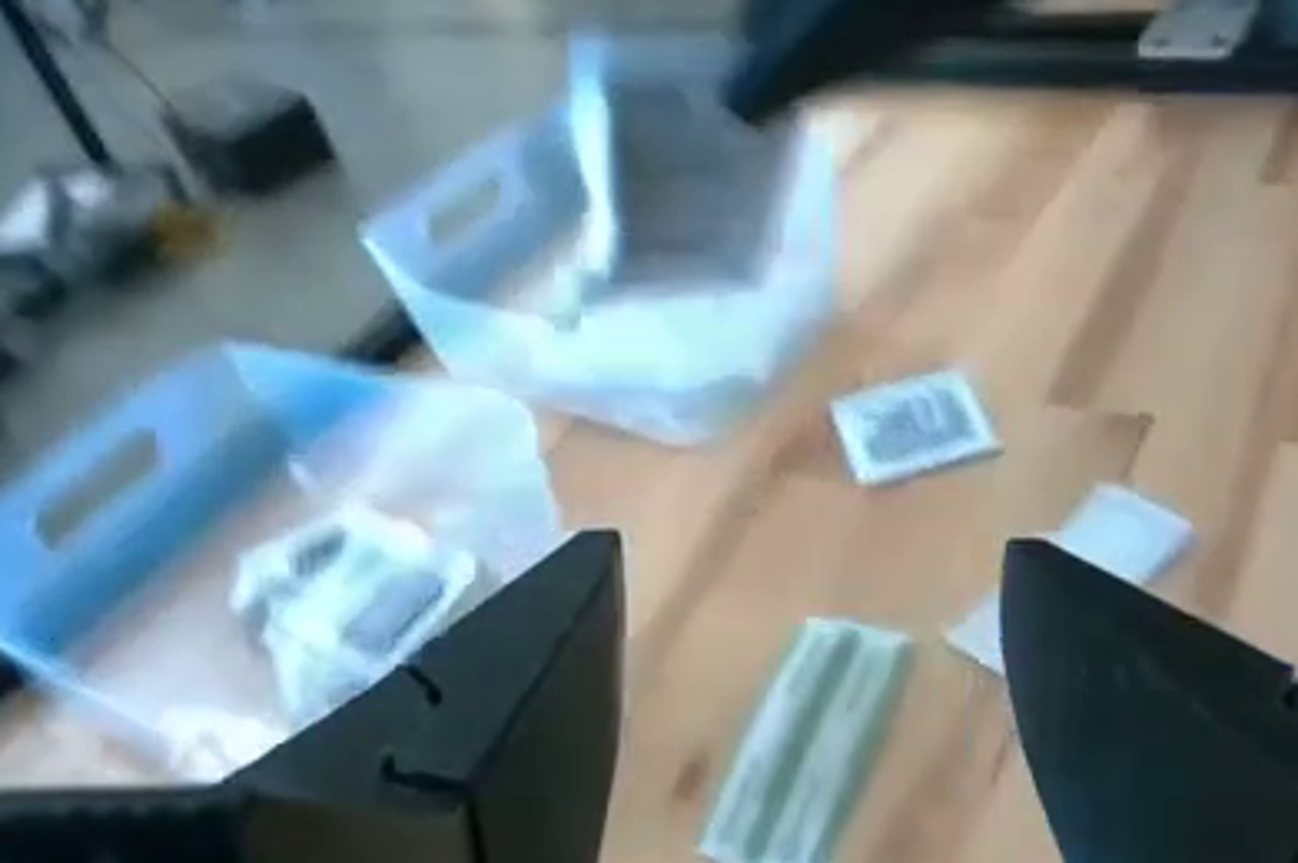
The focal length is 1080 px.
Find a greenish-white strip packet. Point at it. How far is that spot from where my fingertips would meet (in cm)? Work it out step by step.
Where the fingertips would meet: pixel (823, 582), depth ≈ 11.0 cm
Greenish-white strip packet: pixel (814, 738), depth ≈ 32.6 cm
Ahead = object depth − fingertip depth = 32.6 − 11.0 = 21.6 cm
Right of the fingertips ≈ 1.8 cm
Down from the fingertips ≈ 8.5 cm
Distance = √(ahead² + right² + down²) = √(21.6² + 1.8² + 8.5²) = 23.3 cm
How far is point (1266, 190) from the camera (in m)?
0.502
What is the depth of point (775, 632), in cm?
36.3
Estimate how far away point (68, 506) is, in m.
0.407
